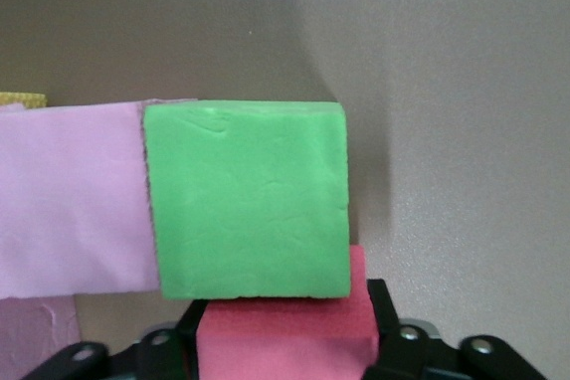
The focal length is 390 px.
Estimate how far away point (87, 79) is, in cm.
17.1
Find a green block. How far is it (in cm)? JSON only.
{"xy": [248, 198], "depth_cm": 11.5}
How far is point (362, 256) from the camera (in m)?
0.174
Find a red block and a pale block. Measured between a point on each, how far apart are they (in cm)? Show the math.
Red block: pixel (284, 332), depth ≈ 12.1 cm
Pale block: pixel (71, 202), depth ≈ 11.5 cm
Gap in the image plane ≈ 7.6 cm
Depth gap = 12.1 − 11.5 = 0.6 cm
Total distance = √(gap in the image plane² + depth gap²) = √(7.6² + 0.6²) = 7.6 cm
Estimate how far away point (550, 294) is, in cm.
18.6
